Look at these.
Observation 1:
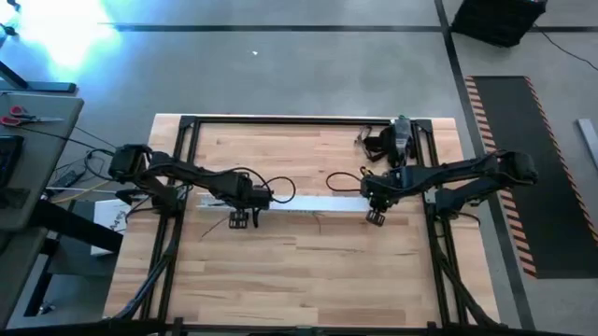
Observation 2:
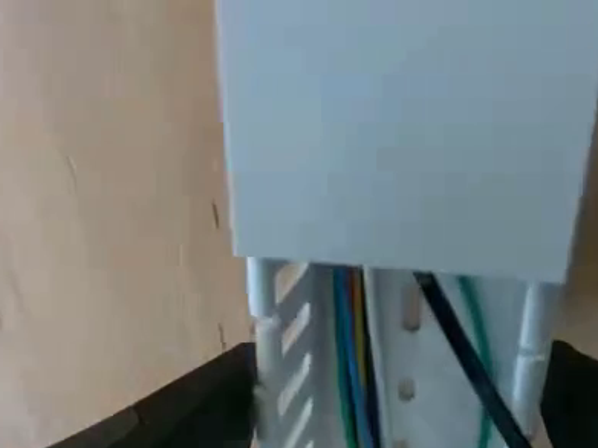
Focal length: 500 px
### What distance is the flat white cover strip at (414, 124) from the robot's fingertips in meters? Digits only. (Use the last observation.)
0.058

